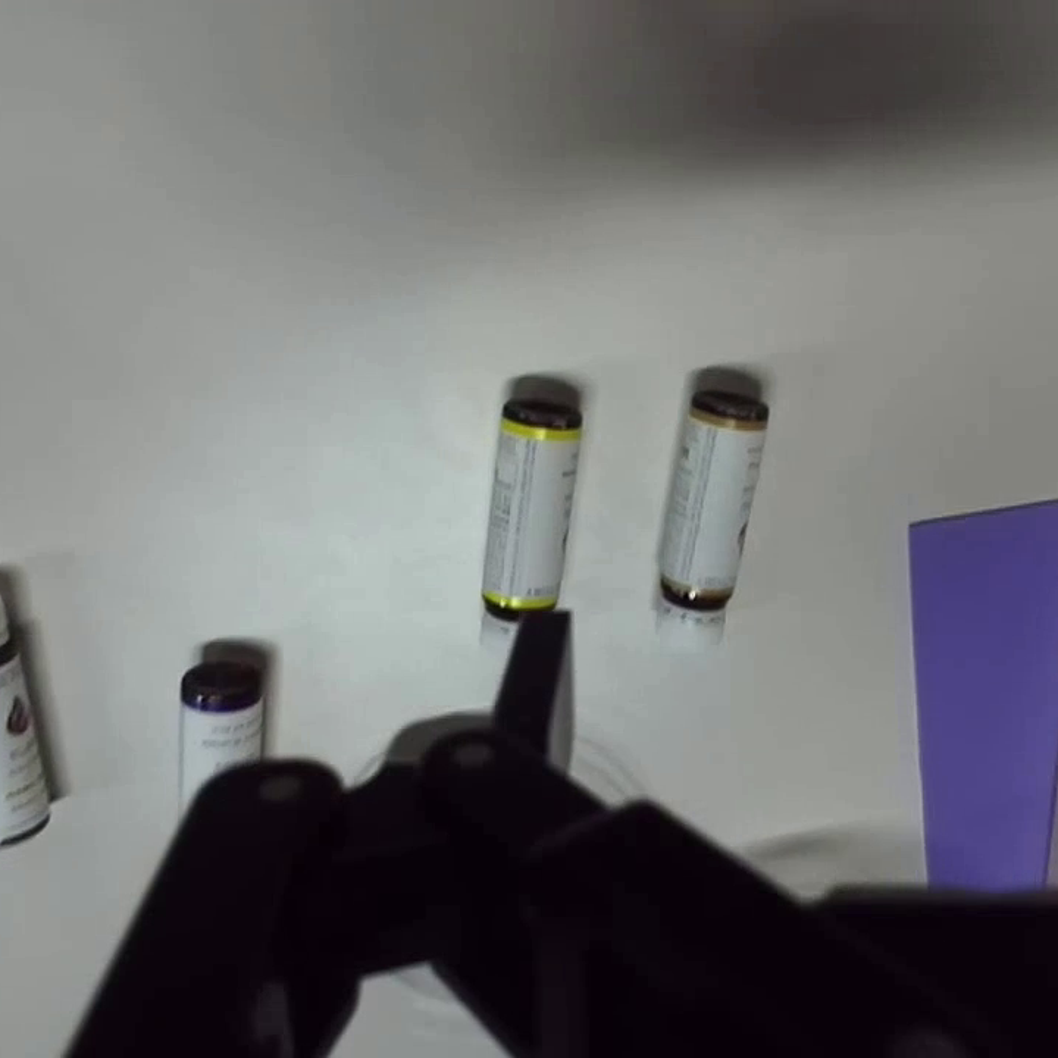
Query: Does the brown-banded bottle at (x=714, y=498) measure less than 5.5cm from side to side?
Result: Yep
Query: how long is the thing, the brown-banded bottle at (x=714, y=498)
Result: Roughly 8.5cm.
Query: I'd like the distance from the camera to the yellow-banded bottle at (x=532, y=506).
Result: Close to 31.7cm.
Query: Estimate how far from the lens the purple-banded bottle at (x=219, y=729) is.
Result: About 33.3cm.
